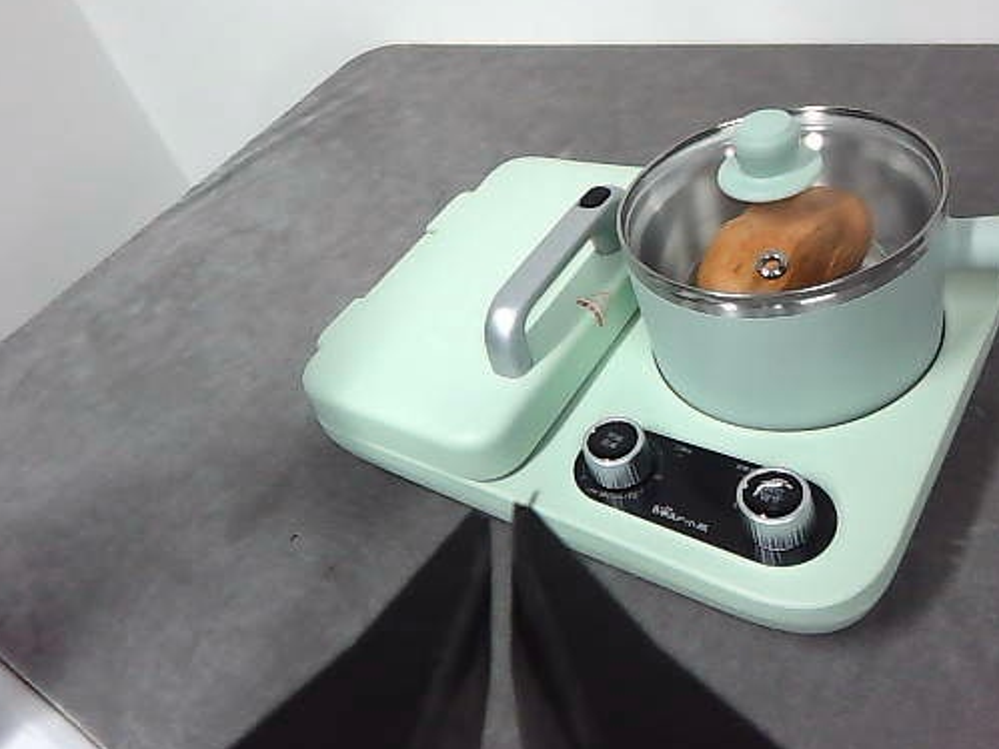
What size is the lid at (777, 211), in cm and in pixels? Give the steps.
Actual size ≈ 15.1 cm
Edge pixels: (622, 220), (944, 202)
Size in the image = sqrt((944 - 622)^2 + (220 - 202)^2) = 323 px
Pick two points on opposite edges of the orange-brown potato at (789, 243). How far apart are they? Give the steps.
Actual size ≈ 8.6 cm
Edge pixels: (696, 270), (871, 220)
Size in the image = sqrt((871 - 696)^2 + (270 - 220)^2) = 182 px
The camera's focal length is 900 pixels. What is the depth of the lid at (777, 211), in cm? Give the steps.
Depth = focal length * actual size / size in the image = 900 * 15.1 / 323 = 42.1 cm
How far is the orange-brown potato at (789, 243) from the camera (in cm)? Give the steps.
Depth = focal length * actual size / size in the image = 900 * 8.6 / 182 = 42.5 cm
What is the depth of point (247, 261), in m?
0.862
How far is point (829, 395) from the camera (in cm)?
43.5
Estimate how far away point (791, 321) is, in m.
0.406
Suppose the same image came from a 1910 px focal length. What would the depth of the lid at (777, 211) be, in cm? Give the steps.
Depth = focal length * actual size / size in the image = 1910 * 15.1 / 323 = 89.3 cm
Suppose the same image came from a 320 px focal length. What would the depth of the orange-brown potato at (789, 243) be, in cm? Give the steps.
Depth = focal length * actual size / size in the image = 320 * 8.6 / 182 = 15.1 cm
